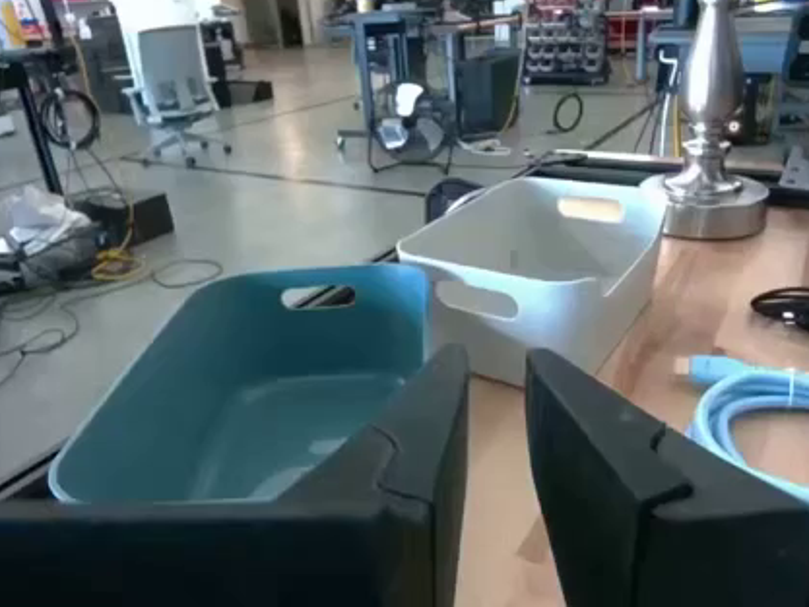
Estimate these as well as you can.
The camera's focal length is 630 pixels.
<question>In the hand cam, gripper up or down to aim squarely at the teal bin near (262, 377)?</question>
<answer>Down.</answer>
<question>distance left right from fingers to the teal bin near (262, 377)?</question>
<answer>Left: 4.8 inches.</answer>
<question>Forward distance along the gripper's pointing direction, fingertips to the white bin near (538, 258)?</question>
<answer>15.3 inches.</answer>
<question>Quick one: lateral offset from the jaws to the white bin near (538, 258)?</question>
<answer>Right: 2.8 inches.</answer>
